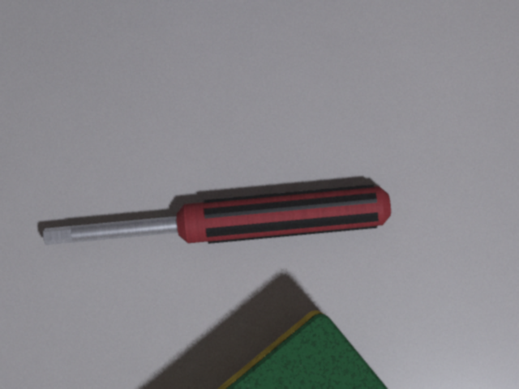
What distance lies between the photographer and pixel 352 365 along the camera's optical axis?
0.323m

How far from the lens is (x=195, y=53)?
370 millimetres

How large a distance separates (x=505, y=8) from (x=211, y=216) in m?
0.132

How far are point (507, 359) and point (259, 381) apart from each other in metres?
0.096

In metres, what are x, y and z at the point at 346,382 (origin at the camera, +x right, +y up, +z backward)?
(0.028, -0.060, -0.322)

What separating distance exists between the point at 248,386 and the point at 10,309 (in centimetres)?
9.6

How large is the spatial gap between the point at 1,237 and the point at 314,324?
12.0 centimetres

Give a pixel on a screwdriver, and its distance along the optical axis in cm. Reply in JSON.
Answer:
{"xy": [250, 217], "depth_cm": 35.0}

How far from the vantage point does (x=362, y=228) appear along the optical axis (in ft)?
1.168

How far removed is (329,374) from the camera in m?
0.322

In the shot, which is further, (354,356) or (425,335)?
(425,335)

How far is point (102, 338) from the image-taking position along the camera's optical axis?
0.361 metres

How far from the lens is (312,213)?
1.149 ft

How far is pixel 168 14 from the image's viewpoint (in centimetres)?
37.1

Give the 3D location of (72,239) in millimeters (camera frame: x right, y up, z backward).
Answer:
(-65, -16, -354)

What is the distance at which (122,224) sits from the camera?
35.5 cm

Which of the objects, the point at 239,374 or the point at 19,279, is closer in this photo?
the point at 239,374
